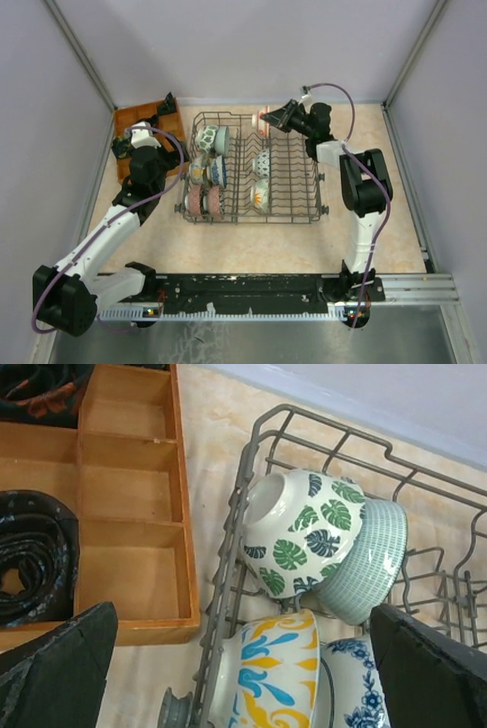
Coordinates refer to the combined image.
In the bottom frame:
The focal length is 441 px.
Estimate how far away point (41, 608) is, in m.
0.275
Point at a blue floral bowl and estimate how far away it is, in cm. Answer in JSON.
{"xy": [359, 721], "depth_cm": 26.5}
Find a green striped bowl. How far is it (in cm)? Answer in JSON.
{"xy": [372, 559], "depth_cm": 32.8}
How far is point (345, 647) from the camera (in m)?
0.301
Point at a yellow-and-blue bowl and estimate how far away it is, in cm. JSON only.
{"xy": [269, 693], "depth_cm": 25.1}
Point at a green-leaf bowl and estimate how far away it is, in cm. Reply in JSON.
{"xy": [303, 531], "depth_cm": 32.0}
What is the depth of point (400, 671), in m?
0.120
